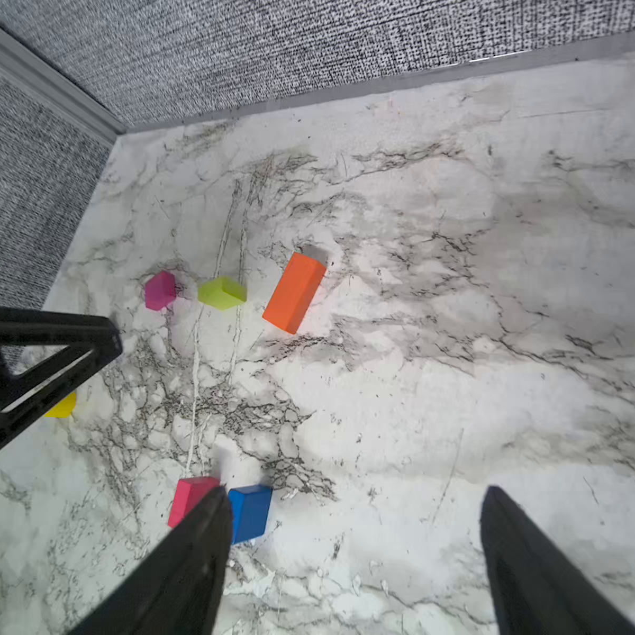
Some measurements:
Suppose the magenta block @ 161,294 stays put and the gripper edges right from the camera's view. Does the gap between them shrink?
No.
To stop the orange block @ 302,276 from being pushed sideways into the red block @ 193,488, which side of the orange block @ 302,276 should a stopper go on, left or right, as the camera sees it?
Left.
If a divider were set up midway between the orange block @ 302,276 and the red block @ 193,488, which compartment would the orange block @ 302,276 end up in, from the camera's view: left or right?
Right.
